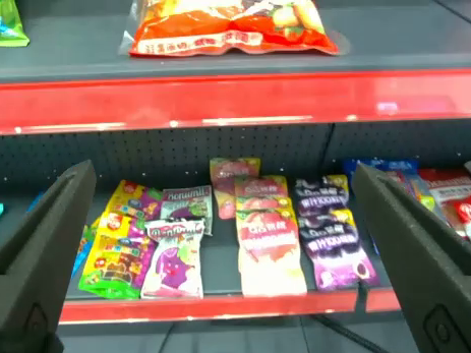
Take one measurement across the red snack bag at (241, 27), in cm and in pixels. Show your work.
Real size ~ 15.6 cm
Edges: (138, 27), (322, 27)
Apparent size = 322 - 138 = 184 px
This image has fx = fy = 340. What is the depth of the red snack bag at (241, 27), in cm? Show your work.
Distance = focal length * real size / apparent size = 340 * 15.6 / 184 = 28.8 cm
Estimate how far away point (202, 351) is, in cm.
86.4
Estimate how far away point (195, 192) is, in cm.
71.8
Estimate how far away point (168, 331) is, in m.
0.897
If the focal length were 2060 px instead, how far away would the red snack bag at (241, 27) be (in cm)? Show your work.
Distance = focal length * real size / apparent size = 2060 * 15.6 / 184 = 174.7 cm
